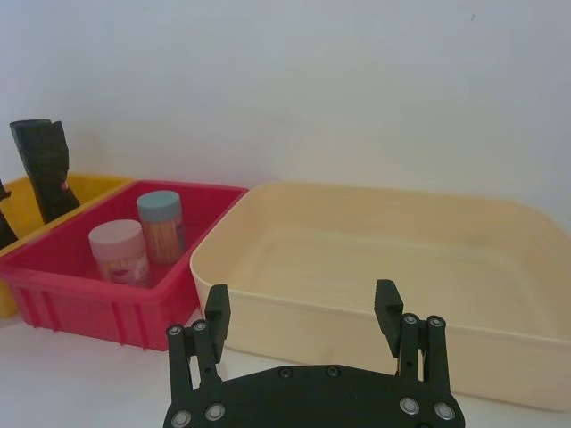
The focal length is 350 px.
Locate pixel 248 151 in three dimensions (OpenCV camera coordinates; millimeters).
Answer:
(-52, -86, 488)

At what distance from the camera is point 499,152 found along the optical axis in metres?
0.422

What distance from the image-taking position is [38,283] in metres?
0.297

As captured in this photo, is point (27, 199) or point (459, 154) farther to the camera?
point (27, 199)

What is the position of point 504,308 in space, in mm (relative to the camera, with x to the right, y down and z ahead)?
(232, 101, 371)

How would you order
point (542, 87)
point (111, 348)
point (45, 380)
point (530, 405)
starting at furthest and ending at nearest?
point (542, 87), point (111, 348), point (45, 380), point (530, 405)

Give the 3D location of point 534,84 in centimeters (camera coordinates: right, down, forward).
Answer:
(27.5, -14.3, 38.5)

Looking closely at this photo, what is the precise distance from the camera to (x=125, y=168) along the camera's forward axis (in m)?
0.544

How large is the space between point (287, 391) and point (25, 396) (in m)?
0.285

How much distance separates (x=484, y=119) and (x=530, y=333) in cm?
23.9

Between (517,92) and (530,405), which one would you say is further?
(517,92)

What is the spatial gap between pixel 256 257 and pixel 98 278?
0.617 ft

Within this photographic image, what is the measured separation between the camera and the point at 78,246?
1.340 feet

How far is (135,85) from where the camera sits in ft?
1.586

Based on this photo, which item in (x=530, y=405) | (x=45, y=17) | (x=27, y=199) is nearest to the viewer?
(x=530, y=405)

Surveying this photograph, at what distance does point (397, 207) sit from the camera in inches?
18.31

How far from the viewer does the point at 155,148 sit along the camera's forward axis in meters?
0.518

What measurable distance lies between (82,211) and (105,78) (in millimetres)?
199

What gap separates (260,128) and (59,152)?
26.1 centimetres

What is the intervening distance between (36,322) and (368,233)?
39.6 centimetres

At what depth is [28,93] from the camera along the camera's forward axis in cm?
52.5

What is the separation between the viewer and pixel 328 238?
495mm

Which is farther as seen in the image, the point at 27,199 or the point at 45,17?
the point at 27,199
